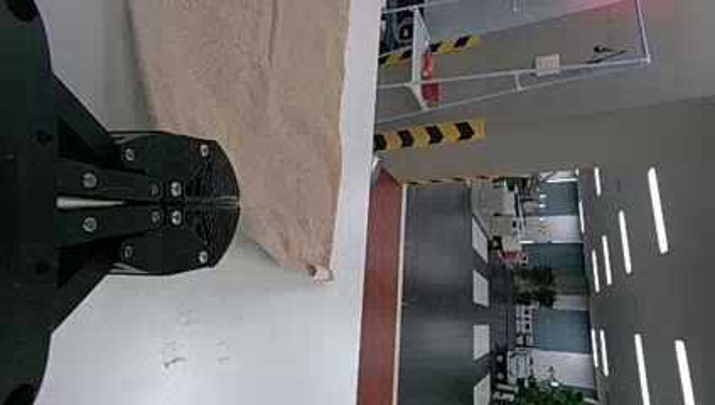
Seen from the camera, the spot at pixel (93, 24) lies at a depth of 24.0 cm.
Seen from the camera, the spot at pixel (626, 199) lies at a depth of 703.4 cm.
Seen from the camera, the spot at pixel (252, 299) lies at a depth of 35.1 cm.
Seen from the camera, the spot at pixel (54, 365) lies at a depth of 20.7 cm.
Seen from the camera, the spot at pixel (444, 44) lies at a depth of 245.7 cm.
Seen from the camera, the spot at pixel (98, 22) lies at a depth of 24.2 cm.
